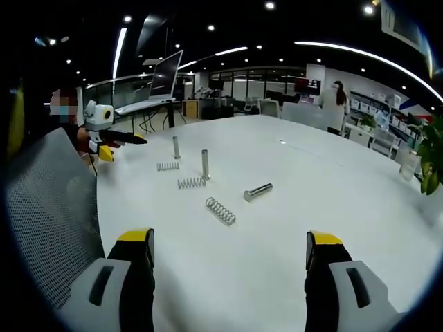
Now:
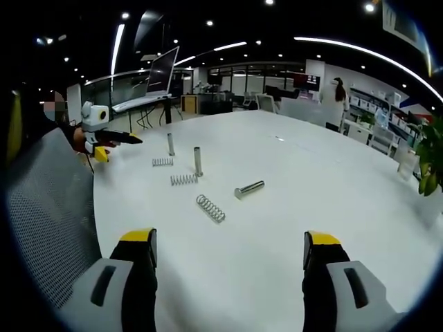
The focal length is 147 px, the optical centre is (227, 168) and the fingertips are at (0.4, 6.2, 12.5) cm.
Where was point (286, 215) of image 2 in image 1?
[293, 217]
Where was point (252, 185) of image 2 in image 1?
[261, 187]
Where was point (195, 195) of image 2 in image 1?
[204, 198]
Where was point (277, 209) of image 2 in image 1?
[285, 211]
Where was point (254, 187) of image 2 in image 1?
[262, 189]
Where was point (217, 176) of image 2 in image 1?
[224, 179]
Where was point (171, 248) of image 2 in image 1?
[172, 250]
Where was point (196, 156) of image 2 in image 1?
[204, 159]
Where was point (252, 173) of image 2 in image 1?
[259, 177]
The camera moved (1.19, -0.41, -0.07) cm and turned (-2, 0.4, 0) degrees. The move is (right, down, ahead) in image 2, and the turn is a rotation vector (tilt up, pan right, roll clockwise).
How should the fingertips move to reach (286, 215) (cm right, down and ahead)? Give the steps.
In image 1: (293, 217)
Lens distortion: too large to triangulate
Estimated depth ≈ 20.4 cm
Right of the camera ≈ 9.0 cm
Down from the camera ≈ 7.2 cm
From the fingertips = (right, down, depth) − fingertips = (9.0, 7.2, 20.4) − (0.4, 6.2, 12.5) = (8.6, 1.0, 7.9) cm
Would the fingertips close on that exact spot? no
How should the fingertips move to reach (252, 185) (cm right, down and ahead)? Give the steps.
In image 1: (261, 187)
Lens distortion: small
With the camera's turn undone = (261, 187) rotated by (2, -0.4, 0) degrees = (260, 182)
Disparity in x = 260 − 252 = 8 px, too small to triangulate
Estimated depth ≈ 25.4 cm
Right of the camera ≈ 4.5 cm
Down from the camera ≈ 2.9 cm
From the fingertips = (right, down, depth) − fingertips = (4.5, 2.9, 25.4) − (0.4, 6.2, 12.5) = (4.1, -3.3, 12.9) cm
Would the fingertips close on that exact spot? no
